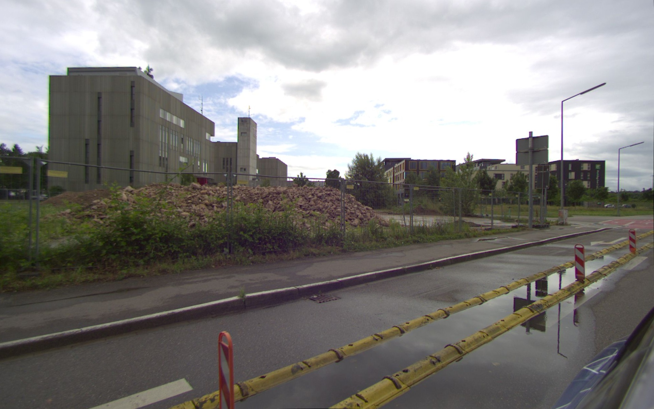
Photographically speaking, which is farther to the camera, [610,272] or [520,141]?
[520,141]

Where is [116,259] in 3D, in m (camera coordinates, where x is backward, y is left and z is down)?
(-6.61, 4.02, 1.11)

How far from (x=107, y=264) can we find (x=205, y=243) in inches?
73.8

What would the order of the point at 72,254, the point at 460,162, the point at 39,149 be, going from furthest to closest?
the point at 39,149, the point at 460,162, the point at 72,254

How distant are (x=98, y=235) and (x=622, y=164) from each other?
5572 cm

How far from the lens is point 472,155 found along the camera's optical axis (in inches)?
1363

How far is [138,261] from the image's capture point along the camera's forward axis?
6.60 metres

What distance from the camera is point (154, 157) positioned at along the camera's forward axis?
6885 centimetres

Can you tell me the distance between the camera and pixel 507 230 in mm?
16619

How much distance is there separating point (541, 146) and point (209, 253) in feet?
59.8

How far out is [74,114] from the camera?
64.1 m

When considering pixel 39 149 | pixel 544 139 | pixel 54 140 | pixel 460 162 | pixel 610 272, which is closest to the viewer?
pixel 610 272

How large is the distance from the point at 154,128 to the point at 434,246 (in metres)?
71.0

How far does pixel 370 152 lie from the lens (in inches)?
2043

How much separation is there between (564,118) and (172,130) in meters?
73.7

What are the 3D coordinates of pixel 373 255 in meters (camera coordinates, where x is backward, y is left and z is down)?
(-9.00, -1.35, 1.40)

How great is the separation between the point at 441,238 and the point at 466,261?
3636 mm

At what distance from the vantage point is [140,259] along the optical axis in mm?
6653

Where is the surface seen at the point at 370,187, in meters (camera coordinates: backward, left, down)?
(-50.86, -7.21, -1.90)

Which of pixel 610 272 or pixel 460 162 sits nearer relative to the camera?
pixel 610 272

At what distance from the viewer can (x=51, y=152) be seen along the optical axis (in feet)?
211

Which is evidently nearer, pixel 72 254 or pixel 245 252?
pixel 72 254

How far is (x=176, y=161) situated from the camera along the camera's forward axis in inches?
3082
